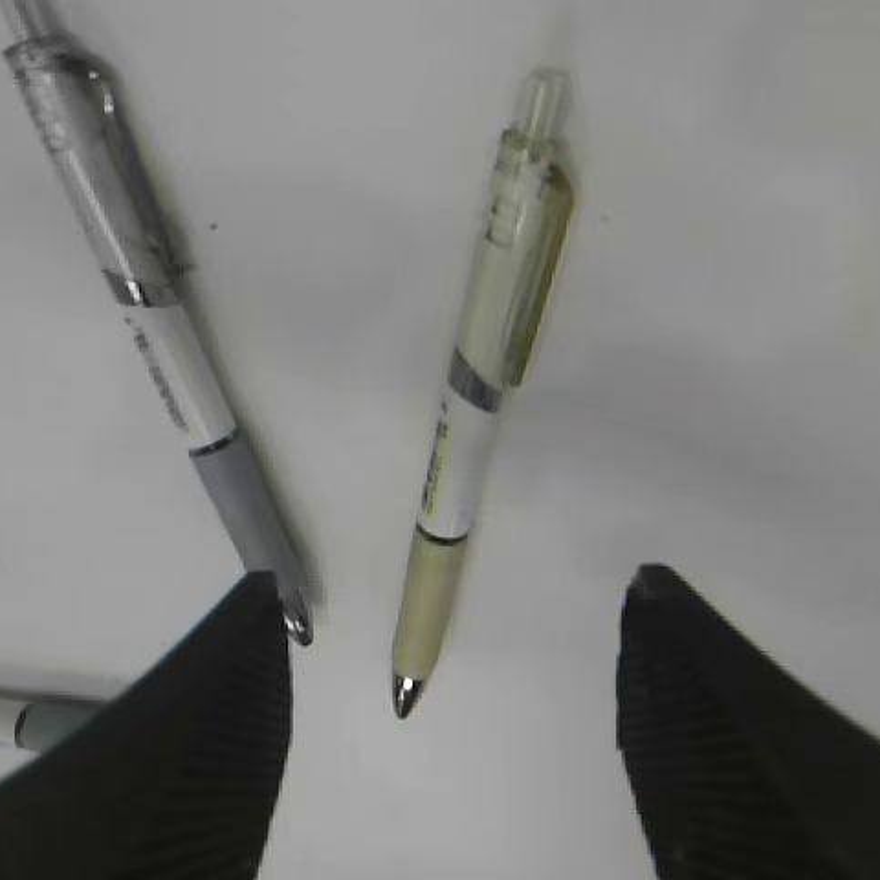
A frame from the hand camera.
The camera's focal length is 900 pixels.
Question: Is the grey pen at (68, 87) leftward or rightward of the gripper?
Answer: Left.

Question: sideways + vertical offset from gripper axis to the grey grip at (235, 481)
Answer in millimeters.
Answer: Left 45mm and down 23mm.

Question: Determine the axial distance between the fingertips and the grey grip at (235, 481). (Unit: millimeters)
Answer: 73mm.

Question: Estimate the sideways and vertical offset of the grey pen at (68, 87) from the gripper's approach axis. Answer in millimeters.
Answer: Left 69mm and up 57mm.

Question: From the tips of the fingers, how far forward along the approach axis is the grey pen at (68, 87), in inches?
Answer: 3.1in.

